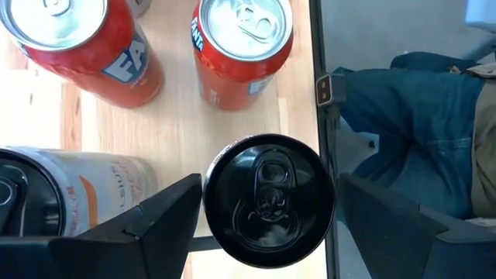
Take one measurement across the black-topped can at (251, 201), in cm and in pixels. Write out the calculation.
True size ≈ 5.5 cm
Endpoints: (203, 201), (334, 201)
Size in pixels = 334 − 203 = 131 px
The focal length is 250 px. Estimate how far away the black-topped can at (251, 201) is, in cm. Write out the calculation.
Depth = focal length × true size / size in pixels = 250 × 5.5 / 131 = 10.5 cm
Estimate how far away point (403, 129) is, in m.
0.721
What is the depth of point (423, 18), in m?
1.440
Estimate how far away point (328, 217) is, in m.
0.106
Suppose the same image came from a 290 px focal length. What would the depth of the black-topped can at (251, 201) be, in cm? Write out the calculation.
Depth = focal length × true size / size in pixels = 290 × 5.5 / 131 = 12.2 cm
